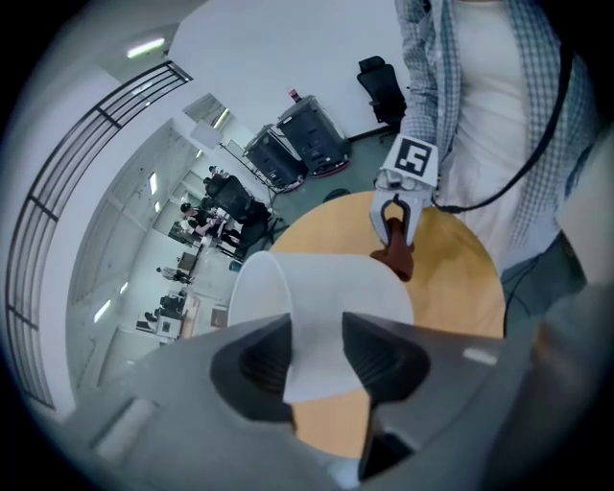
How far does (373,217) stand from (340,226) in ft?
1.005

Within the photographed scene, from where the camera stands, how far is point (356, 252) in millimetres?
472

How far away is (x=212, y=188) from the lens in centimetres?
144.1

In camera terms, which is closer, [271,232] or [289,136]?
[289,136]

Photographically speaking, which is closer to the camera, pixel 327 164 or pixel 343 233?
pixel 343 233

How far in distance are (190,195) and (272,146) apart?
4.129 m

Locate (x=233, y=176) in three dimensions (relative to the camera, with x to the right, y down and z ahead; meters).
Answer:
(-0.886, -0.765, 1.447)

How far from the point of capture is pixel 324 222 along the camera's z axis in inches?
24.35

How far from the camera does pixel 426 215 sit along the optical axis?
382 millimetres

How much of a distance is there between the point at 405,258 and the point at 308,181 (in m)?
2.120

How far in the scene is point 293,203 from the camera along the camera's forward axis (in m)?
2.070

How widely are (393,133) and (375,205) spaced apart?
2124 mm

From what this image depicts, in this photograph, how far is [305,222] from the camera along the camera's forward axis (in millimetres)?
692

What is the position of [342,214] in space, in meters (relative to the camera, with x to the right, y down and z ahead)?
(0.128, -0.122, 0.583)

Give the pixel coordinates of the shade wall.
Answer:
(326, 308)

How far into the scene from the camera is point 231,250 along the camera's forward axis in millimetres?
2374

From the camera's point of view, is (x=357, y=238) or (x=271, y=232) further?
(x=271, y=232)

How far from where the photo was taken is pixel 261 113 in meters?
1.727
